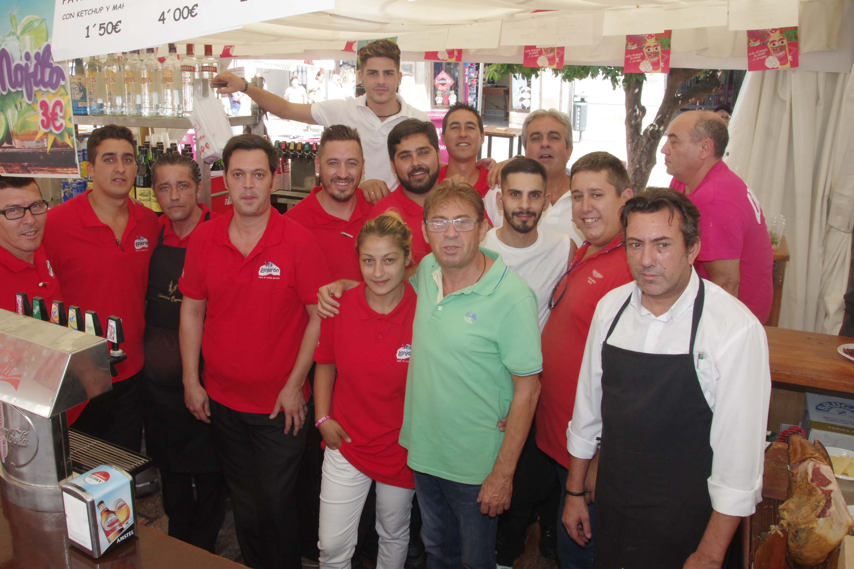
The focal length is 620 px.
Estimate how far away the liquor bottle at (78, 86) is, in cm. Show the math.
Endpoints: (75, 59), (80, 114)
Actual size ≈ 31.5 cm
Size in the image = √((80 − 75)² + (114 − 59)²) = 55 px
Distance = focal length × actual size / size in the image = 620 × 31.5 / 55 = 355.1 cm
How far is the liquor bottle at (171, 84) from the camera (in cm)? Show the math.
Endpoints: (171, 43), (171, 116)
Actual size ≈ 39.9 cm
Size in the image = 116 − 43 = 73 px
Distance = focal length × actual size / size in the image = 620 × 39.9 / 73 = 338.9 cm
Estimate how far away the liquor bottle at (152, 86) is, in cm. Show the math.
Endpoints: (150, 47), (150, 115)
Actual size ≈ 37.4 cm
Size in the image = 115 − 47 = 68 px
Distance = focal length × actual size / size in the image = 620 × 37.4 / 68 = 341.0 cm
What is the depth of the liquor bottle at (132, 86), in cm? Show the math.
Endpoints: (132, 51), (132, 115)
Actual size ≈ 35.5 cm
Size in the image = 115 − 51 = 64 px
Distance = focal length × actual size / size in the image = 620 × 35.5 / 64 = 343.9 cm
